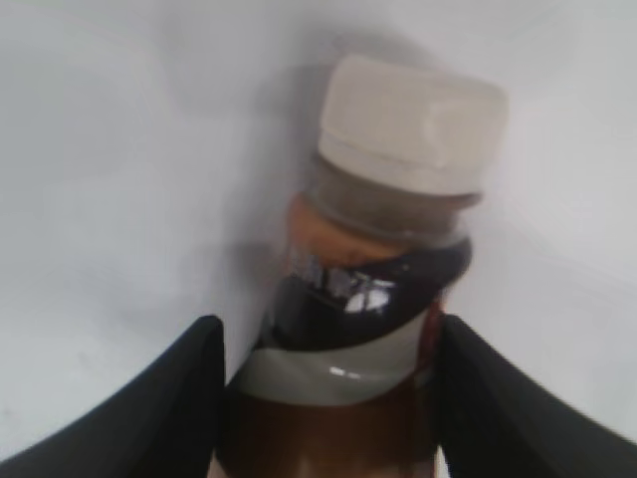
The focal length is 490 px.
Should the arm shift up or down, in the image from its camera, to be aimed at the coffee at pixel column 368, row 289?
up
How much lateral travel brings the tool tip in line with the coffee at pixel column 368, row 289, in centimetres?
0.7cm right
